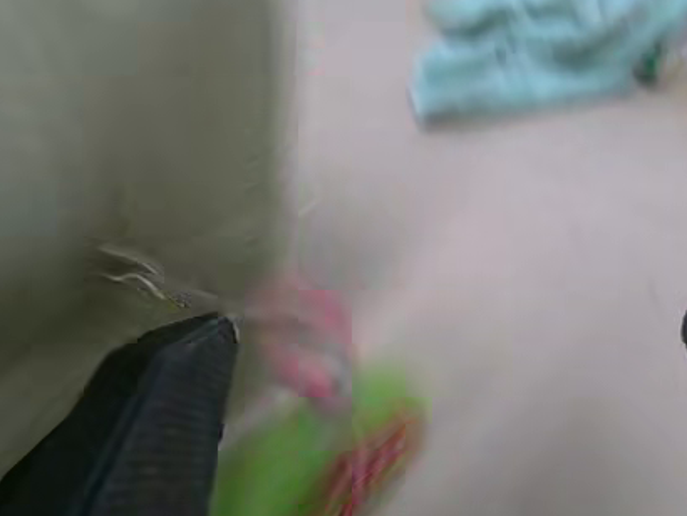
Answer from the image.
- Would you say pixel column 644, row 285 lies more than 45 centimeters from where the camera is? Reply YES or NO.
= NO
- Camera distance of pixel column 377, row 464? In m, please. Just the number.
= 0.175
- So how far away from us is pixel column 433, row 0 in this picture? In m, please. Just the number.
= 0.415
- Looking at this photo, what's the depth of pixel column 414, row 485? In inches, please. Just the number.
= 6.7
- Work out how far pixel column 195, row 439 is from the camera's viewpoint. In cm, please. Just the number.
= 8.3
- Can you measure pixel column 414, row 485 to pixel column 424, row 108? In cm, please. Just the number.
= 20.2
